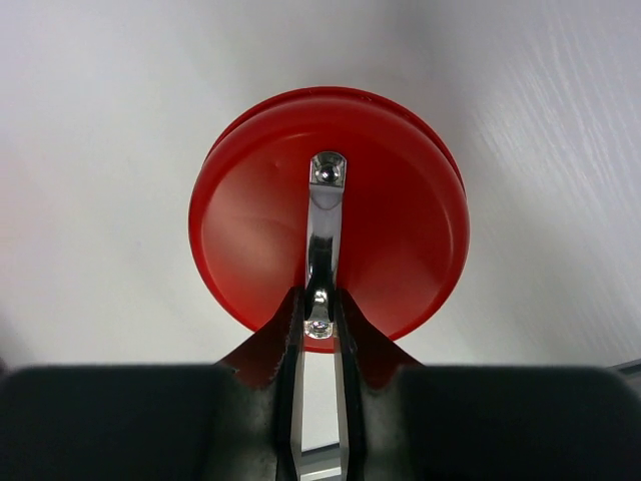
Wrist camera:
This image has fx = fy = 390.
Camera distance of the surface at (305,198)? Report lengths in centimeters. 13.4
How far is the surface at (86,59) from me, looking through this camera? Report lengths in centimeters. 26.4
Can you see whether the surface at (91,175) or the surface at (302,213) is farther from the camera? surface at (91,175)
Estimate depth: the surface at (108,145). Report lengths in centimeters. 28.5
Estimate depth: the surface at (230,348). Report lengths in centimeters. 33.1
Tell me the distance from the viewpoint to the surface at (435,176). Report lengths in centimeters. 12.9
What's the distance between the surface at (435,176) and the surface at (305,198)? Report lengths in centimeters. 4.4
